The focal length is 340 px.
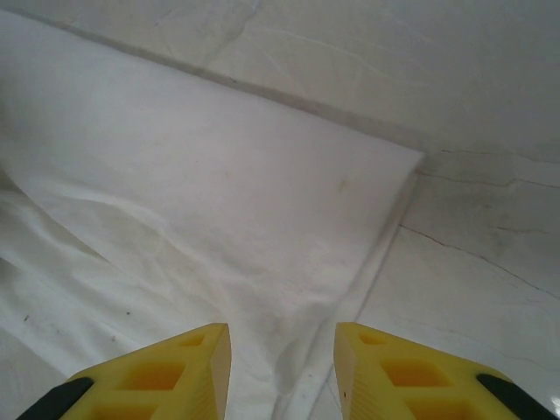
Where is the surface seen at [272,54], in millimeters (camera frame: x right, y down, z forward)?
(-1, -70, 153)

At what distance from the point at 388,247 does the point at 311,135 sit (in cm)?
5.7

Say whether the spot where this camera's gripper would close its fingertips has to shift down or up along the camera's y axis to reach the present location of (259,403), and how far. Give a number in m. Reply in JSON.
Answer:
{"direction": "down", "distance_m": 0.060}

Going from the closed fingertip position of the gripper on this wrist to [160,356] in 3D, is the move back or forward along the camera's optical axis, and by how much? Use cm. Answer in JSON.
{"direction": "back", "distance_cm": 2.1}

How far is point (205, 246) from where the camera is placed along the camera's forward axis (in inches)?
7.02

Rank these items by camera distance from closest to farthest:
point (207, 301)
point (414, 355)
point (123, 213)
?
point (414, 355) → point (207, 301) → point (123, 213)

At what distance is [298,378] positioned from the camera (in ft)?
0.518

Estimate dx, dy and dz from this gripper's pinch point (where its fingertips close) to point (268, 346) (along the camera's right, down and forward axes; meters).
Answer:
(-0.005, 0.030, 0.072)

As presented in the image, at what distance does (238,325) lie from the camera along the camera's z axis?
0.171 metres

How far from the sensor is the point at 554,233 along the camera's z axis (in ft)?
0.369

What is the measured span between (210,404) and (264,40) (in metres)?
0.144

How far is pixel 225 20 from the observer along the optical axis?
0.533 ft

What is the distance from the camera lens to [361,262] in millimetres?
142

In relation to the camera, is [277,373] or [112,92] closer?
[277,373]

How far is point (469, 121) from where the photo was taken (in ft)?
0.396

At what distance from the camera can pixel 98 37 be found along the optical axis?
0.666 ft

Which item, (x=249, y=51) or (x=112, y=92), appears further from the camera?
(x=112, y=92)

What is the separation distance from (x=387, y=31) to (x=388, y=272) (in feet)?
0.307

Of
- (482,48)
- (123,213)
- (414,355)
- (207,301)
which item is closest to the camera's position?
(414,355)

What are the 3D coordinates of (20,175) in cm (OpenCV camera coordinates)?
(-18.7, -2.6, 25.0)

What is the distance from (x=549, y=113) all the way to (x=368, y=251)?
76 mm

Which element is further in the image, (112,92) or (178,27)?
(112,92)

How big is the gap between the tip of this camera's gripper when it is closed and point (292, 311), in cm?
6.7

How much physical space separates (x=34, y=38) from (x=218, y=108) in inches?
6.45

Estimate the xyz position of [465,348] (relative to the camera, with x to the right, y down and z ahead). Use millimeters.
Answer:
(71, 51, 127)

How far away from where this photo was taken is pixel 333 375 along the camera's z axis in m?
0.151

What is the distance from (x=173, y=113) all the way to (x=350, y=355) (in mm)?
153
